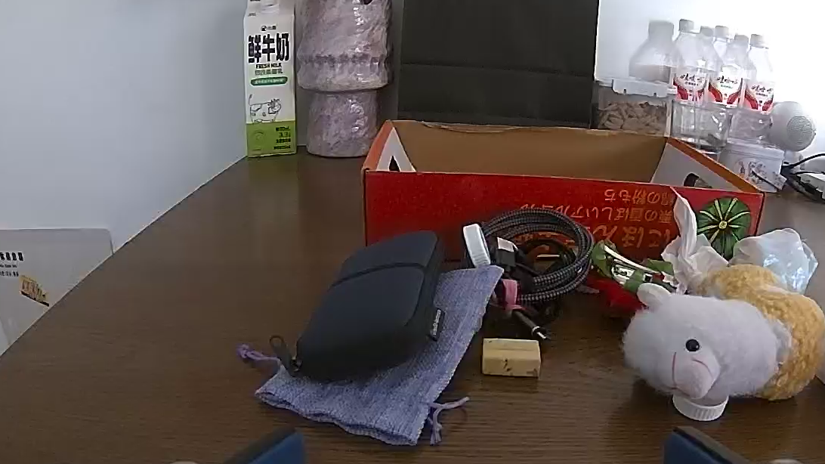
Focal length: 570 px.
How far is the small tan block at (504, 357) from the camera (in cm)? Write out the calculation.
Physical size ≈ 3.3 cm
Opposite edges: (480, 357), (540, 359)
Apparent size = √((540 − 480)² + (359 − 357)²) = 60 px
Depth = focal length × physical size ÷ apparent size = 570 × 3.3 ÷ 60 = 31.4 cm
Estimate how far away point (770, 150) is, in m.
0.710
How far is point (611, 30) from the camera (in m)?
0.769
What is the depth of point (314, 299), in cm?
37.6
